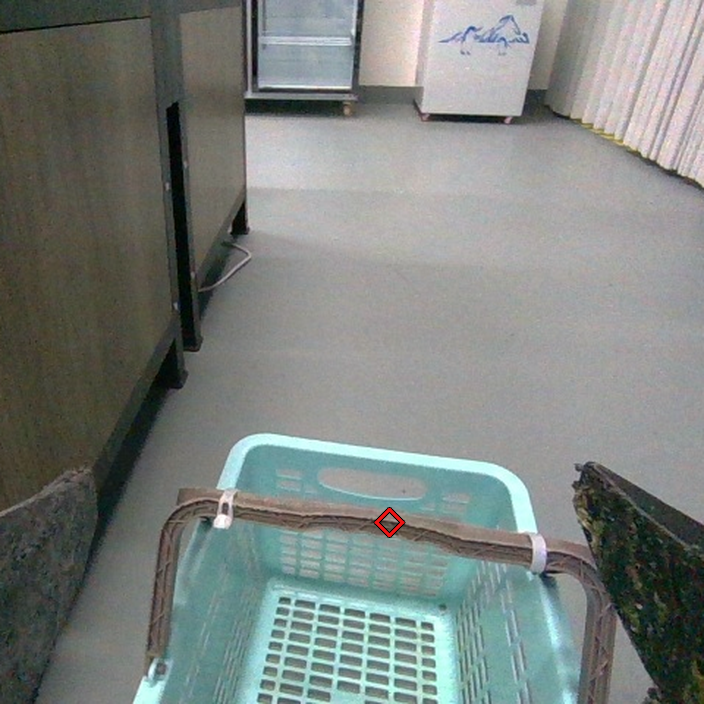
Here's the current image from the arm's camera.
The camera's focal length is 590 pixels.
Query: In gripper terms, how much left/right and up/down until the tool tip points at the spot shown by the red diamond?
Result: right: 0.066m, down: 0.202m
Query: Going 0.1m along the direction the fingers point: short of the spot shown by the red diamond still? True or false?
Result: true
